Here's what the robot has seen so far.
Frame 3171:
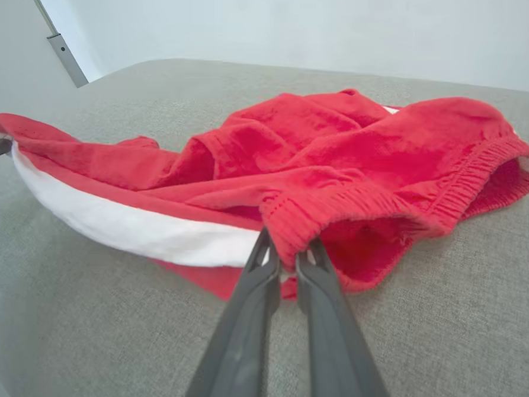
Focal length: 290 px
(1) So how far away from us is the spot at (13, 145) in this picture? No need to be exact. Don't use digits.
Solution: Two hundred fifty-nine millimetres.
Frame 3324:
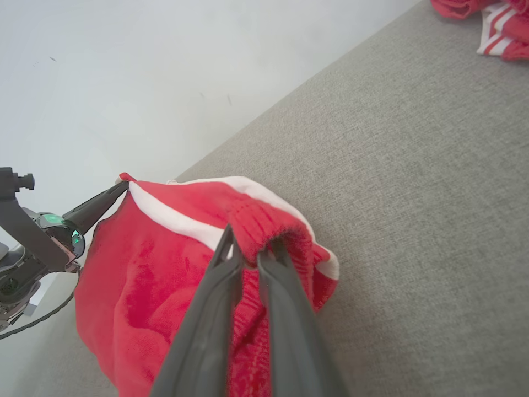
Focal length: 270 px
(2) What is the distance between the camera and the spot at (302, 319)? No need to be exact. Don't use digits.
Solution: Sixty-three millimetres.
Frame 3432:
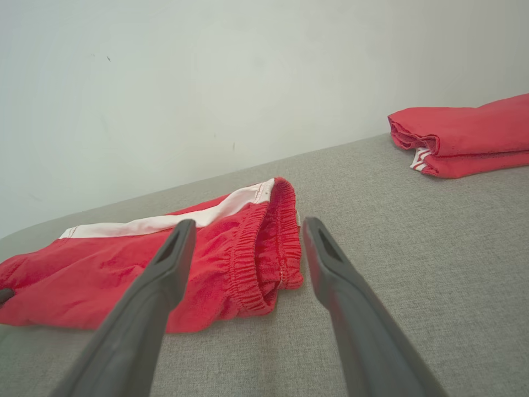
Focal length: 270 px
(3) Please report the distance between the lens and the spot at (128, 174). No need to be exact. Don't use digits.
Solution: Six hundred ninety-five millimetres.
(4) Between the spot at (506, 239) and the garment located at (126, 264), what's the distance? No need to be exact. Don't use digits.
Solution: Three hundred thirty millimetres.
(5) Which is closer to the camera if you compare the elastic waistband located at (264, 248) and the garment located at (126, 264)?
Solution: The elastic waistband.
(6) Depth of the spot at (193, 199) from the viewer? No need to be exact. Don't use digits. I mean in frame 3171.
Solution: One hundred seventy-six millimetres.
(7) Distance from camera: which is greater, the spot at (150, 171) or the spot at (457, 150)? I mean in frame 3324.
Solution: The spot at (150, 171).
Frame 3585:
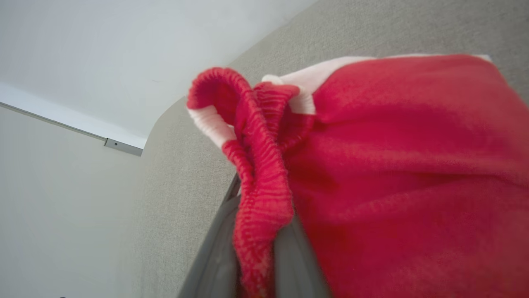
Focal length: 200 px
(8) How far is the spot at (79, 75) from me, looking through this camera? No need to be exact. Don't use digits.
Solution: Six hundred fifty-five millimetres.
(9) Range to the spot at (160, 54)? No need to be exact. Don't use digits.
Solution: Five hundred fifty-eight millimetres.
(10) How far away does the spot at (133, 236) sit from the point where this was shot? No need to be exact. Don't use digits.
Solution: Four hundred thirty-one millimetres.
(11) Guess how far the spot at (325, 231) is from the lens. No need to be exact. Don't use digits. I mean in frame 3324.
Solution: One hundred fifty-six millimetres.
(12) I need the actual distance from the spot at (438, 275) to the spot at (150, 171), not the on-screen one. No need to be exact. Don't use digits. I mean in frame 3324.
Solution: Six hundred thirty-six millimetres.
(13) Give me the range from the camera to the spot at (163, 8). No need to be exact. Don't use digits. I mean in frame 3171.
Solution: Eight hundred five millimetres.
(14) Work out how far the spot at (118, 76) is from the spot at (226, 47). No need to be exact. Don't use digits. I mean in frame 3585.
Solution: Four hundred millimetres.
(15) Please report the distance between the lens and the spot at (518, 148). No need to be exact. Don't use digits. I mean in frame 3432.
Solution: Two hundred seventy-three millimetres.
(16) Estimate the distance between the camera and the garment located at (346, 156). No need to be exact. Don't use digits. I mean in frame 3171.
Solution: One hundred eighty-seven millimetres.
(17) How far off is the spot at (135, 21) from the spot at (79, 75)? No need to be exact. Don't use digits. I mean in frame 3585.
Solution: Three hundred sixty-four millimetres.
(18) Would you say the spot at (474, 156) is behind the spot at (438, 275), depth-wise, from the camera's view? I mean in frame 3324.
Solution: Yes.
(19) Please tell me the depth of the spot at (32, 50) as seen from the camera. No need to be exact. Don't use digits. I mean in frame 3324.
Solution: Four hundred seventy-seven millimetres.
